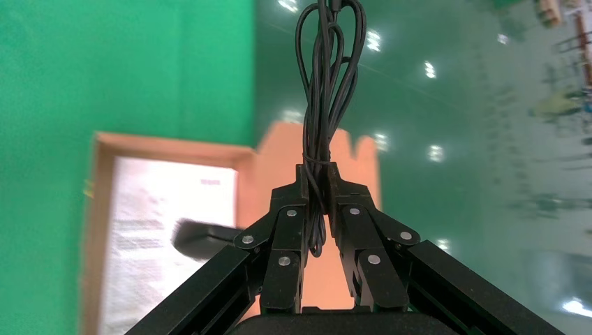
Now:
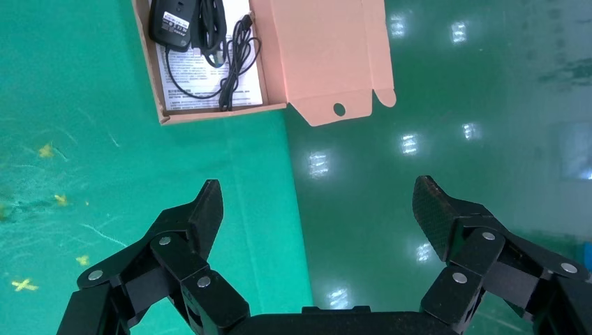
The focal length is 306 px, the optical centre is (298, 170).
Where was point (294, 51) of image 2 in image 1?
hidden
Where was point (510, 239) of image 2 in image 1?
on the gripper
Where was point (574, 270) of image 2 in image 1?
on the gripper
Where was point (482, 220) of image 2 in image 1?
on the gripper
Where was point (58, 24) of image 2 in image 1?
out of view
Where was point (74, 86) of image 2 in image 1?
out of view
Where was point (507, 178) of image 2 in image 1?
out of view
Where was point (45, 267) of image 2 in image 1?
out of view
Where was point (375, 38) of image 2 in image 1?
hidden
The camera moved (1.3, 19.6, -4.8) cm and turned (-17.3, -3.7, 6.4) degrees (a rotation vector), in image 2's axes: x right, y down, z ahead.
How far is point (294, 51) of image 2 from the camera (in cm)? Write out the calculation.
Match in image 1: hidden, so can't triangulate
Estimated depth: about 46.0 cm
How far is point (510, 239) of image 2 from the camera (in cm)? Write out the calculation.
Match in image 1: it moves with the camera, so can't triangulate
Estimated depth: about 10.1 cm
